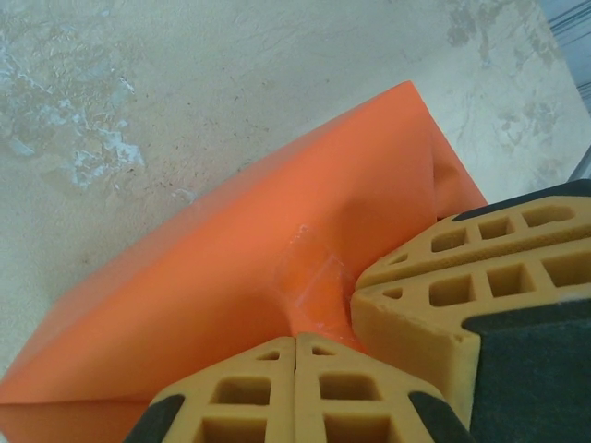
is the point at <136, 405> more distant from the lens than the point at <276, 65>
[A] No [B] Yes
[A] No
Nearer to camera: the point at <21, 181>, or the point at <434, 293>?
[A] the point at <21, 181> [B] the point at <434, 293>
[B] the point at <434, 293>
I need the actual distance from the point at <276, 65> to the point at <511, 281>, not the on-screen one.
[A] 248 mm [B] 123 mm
[A] 248 mm
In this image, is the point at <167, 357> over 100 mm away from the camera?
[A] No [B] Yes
[A] No
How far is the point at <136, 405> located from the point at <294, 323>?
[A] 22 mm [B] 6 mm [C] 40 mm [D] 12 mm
[C] 40 mm
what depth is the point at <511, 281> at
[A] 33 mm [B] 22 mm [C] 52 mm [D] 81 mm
[D] 81 mm
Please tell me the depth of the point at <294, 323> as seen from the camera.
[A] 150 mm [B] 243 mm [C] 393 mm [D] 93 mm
[D] 93 mm
